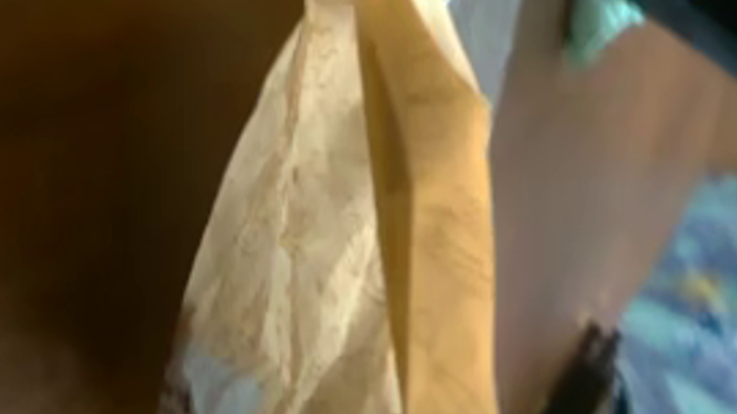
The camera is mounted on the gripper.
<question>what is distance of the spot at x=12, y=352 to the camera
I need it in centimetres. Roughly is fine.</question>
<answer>Somewhere near 13 centimetres.</answer>
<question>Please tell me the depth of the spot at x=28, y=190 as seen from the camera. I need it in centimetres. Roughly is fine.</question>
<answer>13 centimetres or so.</answer>
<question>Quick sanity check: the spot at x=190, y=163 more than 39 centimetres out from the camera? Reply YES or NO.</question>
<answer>NO</answer>
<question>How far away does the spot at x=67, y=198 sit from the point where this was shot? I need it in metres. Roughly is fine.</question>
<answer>I'd estimate 0.13 metres.</answer>
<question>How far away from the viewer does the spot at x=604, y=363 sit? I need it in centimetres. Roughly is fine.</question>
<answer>The camera is 56 centimetres from the spot at x=604, y=363.</answer>
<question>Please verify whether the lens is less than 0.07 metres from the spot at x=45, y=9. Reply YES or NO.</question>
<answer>NO</answer>
